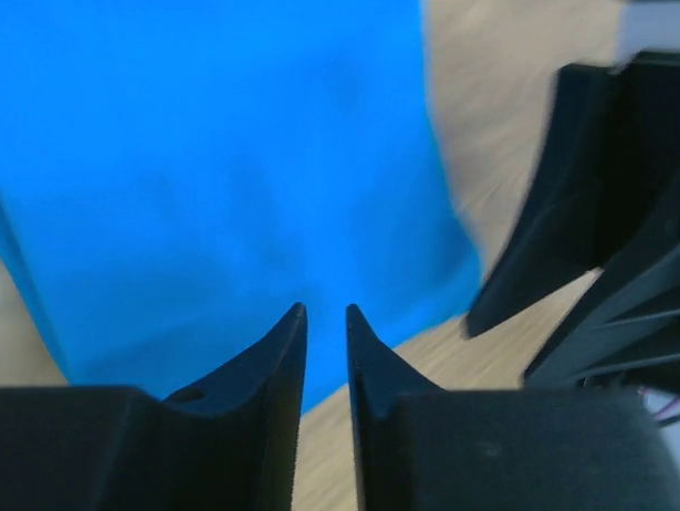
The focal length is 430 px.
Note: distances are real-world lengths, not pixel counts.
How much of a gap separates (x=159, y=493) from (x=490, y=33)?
1.114 ft

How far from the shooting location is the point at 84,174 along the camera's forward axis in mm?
167

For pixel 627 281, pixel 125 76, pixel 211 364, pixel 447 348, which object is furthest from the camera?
pixel 447 348

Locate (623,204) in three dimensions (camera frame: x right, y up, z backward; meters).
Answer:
(0.124, 0.023, -0.188)

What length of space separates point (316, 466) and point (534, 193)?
0.189 m

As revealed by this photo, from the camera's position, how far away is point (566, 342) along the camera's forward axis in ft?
0.526

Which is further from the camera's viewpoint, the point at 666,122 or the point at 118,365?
the point at 118,365

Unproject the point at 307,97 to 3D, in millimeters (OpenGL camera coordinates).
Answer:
(-16, 81, -222)

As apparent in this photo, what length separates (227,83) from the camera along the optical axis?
196 millimetres

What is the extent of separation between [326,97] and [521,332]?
25.0 centimetres

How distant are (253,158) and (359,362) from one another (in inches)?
5.57

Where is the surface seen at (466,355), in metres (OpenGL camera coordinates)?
(0.093, -0.074, -0.318)

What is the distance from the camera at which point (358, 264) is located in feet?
0.806

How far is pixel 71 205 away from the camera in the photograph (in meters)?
0.166

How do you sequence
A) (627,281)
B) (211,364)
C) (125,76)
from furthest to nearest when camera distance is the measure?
1. (211,364)
2. (125,76)
3. (627,281)

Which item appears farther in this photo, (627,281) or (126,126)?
(126,126)

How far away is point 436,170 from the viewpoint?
0.904 feet

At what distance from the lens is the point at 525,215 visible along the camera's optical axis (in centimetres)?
19.2

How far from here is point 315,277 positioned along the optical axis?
0.759ft

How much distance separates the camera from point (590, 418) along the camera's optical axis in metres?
0.032

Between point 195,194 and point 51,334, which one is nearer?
point 51,334

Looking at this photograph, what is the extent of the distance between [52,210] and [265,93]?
0.105 metres

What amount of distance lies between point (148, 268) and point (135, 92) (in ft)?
0.237
